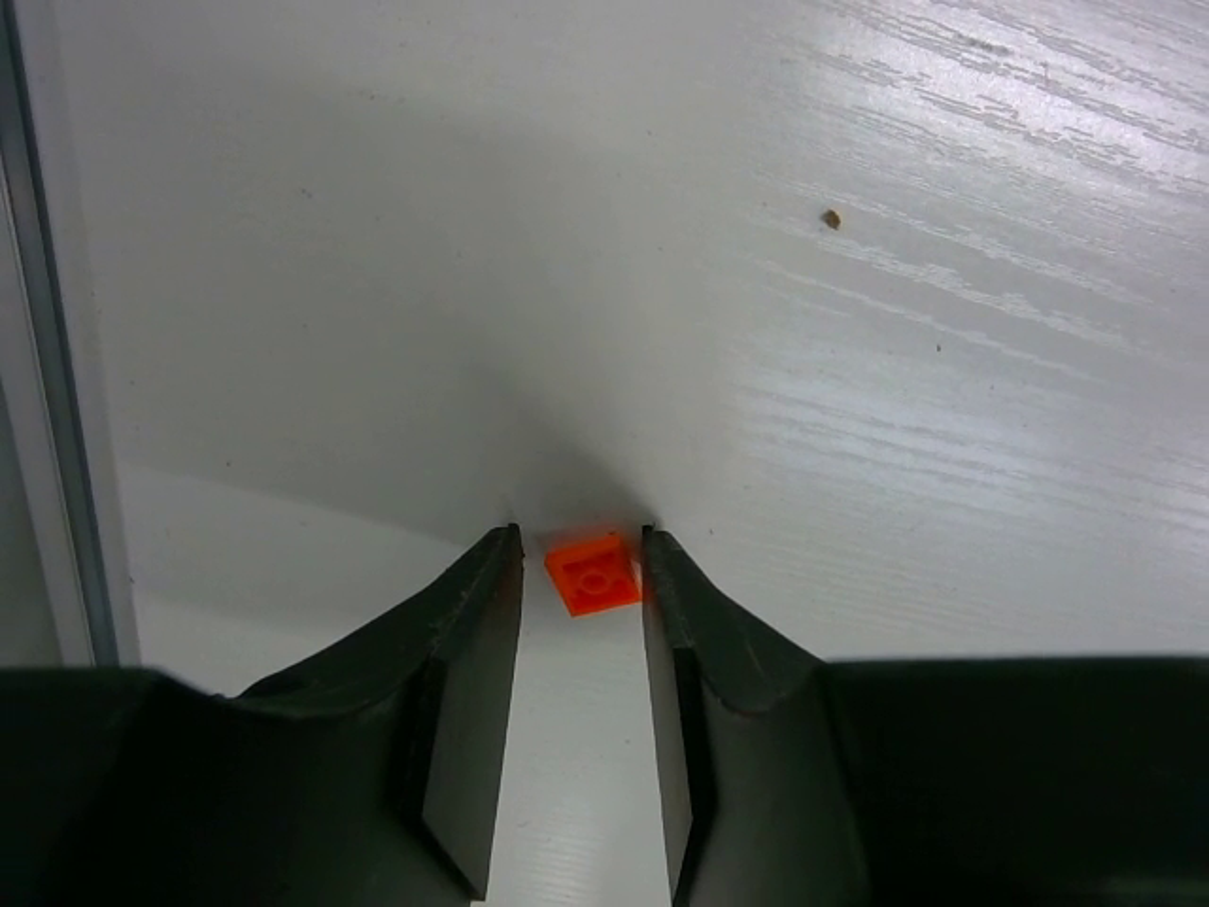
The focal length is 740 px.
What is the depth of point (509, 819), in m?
0.203
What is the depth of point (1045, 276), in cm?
11.7
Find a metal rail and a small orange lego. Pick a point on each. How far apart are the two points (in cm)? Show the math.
Metal rail: at (48, 378), depth ~ 13.3 cm
Small orange lego: at (595, 573), depth ~ 14.7 cm
Offset across the image ~ 10.6 cm
Depth offset = 14.7 - 13.3 = 1.4 cm
Distance = sqrt(offset across the image**2 + depth offset**2) = sqrt(10.6**2 + 1.4**2) = 10.7 cm
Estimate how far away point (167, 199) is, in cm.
11.4
